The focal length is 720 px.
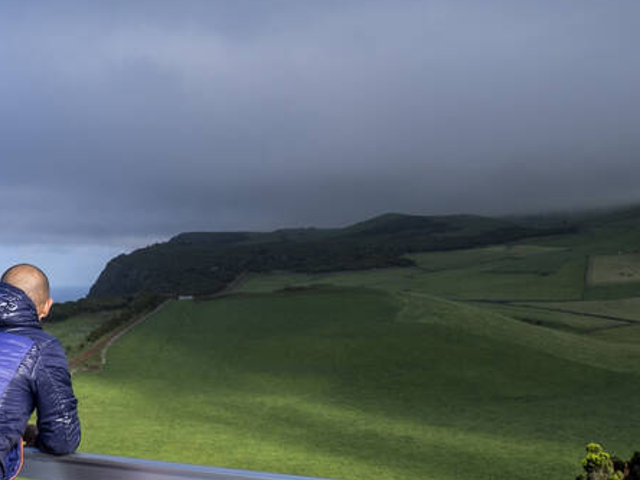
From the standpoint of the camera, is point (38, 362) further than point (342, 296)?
No

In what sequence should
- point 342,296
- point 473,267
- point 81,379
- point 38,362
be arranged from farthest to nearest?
point 473,267 > point 342,296 > point 81,379 > point 38,362

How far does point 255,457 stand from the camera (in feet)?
51.5

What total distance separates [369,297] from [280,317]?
16.0 feet

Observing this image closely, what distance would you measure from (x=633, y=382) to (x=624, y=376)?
74 centimetres

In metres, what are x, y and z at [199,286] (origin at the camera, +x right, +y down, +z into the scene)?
(-10.29, 3.97, 60.81)

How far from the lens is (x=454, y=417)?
2047cm

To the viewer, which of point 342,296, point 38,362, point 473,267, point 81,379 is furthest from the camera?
point 473,267

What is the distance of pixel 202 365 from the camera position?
26.6 m

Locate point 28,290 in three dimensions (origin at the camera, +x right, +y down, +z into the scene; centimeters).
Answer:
(-123, 21, 297)

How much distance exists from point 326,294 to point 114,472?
34209 mm

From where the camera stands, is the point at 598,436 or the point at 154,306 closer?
the point at 598,436

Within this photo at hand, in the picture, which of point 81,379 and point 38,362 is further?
point 81,379

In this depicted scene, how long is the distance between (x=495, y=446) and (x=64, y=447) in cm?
1562

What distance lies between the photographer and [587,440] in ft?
57.5

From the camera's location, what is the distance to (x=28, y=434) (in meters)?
2.87

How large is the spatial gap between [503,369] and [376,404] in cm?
622

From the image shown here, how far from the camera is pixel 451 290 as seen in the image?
190 feet

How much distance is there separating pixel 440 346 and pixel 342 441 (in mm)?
11353

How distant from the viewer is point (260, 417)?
1977 centimetres

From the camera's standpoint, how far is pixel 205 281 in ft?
214

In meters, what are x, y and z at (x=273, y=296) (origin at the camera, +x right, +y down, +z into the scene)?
(-2.51, 3.01, 38.15)

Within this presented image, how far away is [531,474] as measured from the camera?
48.4ft
